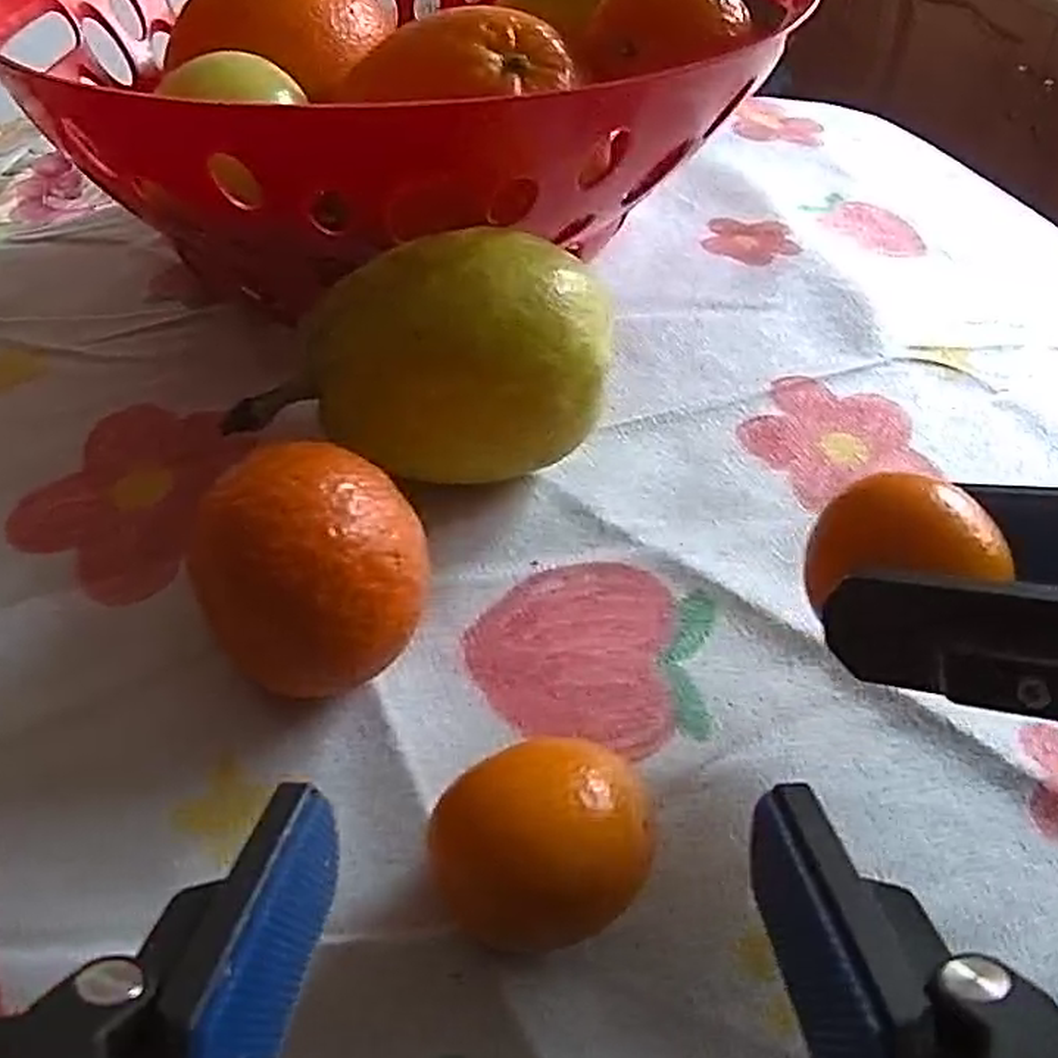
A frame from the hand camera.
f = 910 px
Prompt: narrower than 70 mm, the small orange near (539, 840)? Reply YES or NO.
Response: YES

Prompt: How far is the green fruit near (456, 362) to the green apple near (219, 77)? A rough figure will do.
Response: ~109 mm

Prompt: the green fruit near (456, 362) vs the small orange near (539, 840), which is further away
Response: The green fruit

